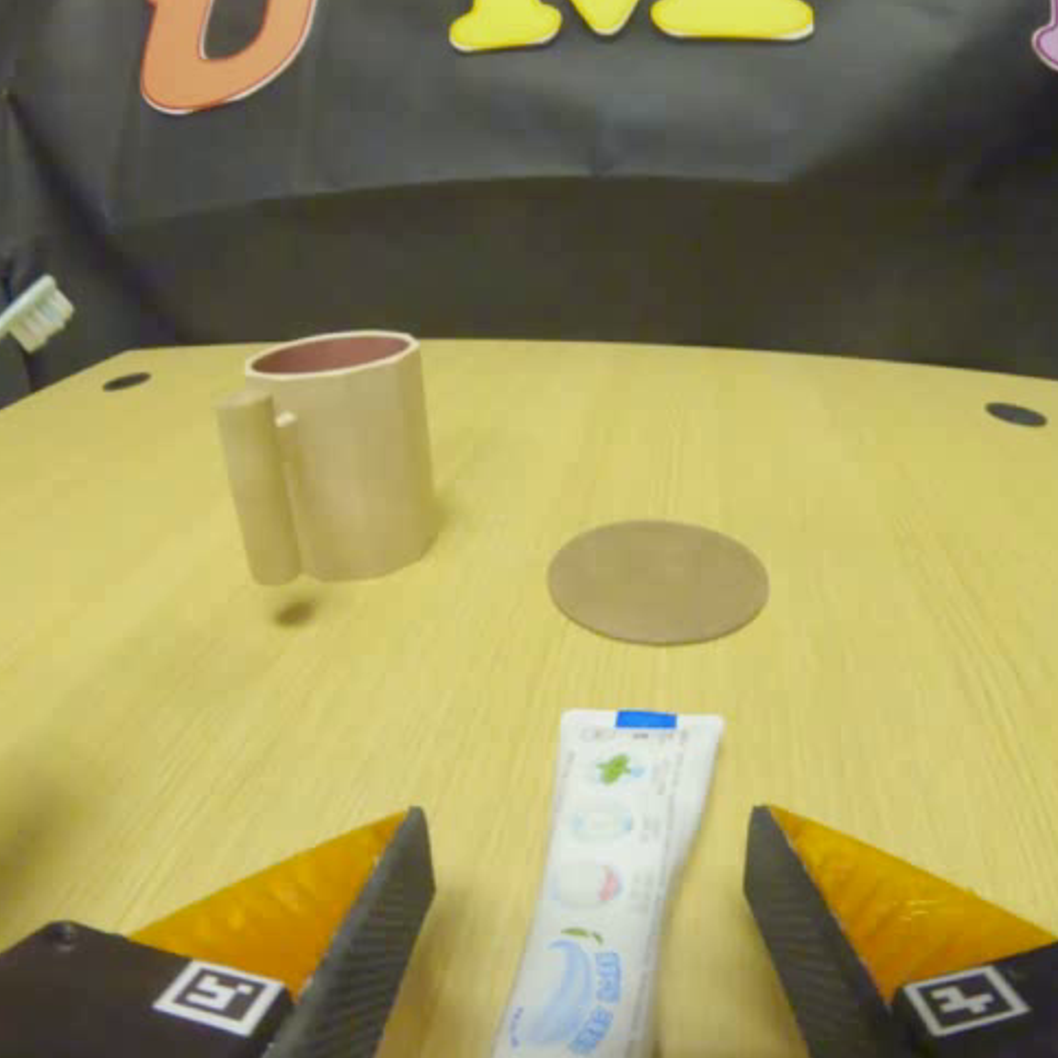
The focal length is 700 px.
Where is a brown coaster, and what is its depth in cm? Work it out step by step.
Pixel: (658, 581)
Endpoints: (548, 581), (765, 581)
Size in pixels = 765 - 548 = 217 px
Actual size: about 9.3 cm
Depth = focal length * actual size / size in pixels = 700 * 9.3 / 217 = 30.0 cm
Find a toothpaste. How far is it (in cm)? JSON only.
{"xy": [570, 1008], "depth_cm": 10.9}
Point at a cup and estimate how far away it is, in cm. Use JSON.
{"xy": [327, 417], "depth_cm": 24.9}
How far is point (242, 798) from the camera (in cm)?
18.0
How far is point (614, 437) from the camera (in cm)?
45.5
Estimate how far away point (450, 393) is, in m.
0.54
